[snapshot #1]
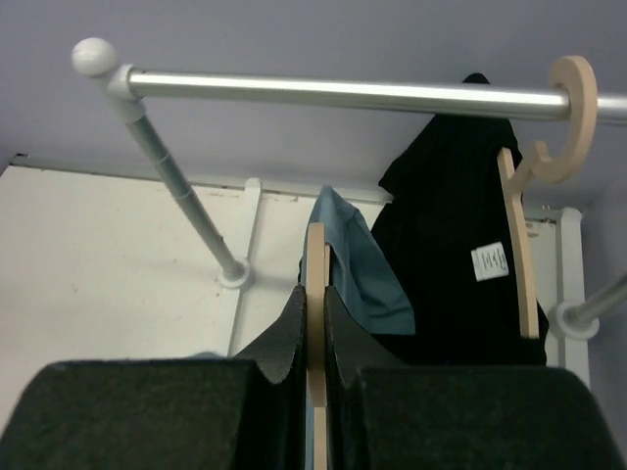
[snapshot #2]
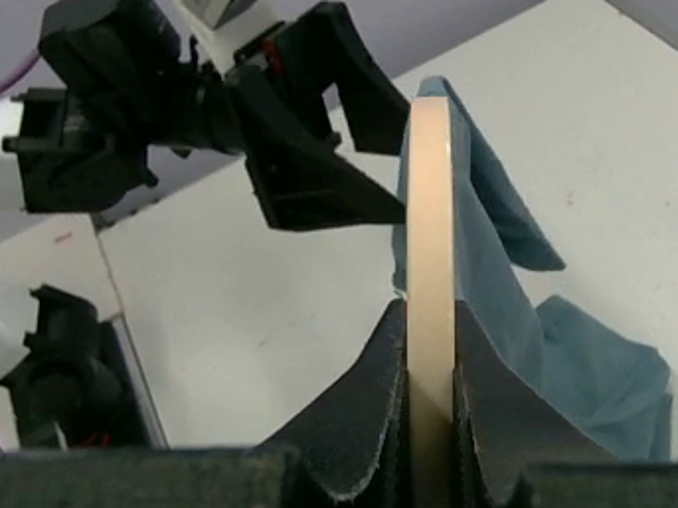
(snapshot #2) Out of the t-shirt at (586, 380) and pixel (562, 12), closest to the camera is the t-shirt at (586, 380).
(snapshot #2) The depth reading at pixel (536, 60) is 0.937 metres.
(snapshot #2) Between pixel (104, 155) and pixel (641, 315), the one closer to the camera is pixel (104, 155).
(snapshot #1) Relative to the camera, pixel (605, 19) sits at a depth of 0.392 metres.
